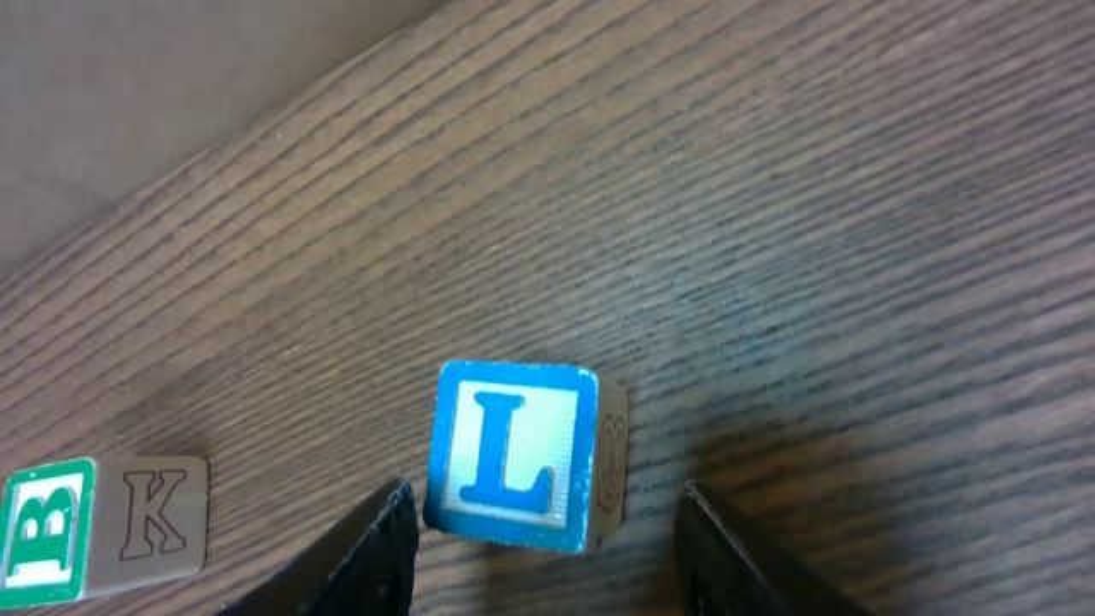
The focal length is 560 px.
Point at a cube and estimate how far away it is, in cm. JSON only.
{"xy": [531, 418], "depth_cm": 9.2}
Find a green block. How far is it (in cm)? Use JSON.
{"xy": [47, 497], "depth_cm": 12.7}
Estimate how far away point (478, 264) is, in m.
0.14
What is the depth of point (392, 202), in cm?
15.4
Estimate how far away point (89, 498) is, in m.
0.12
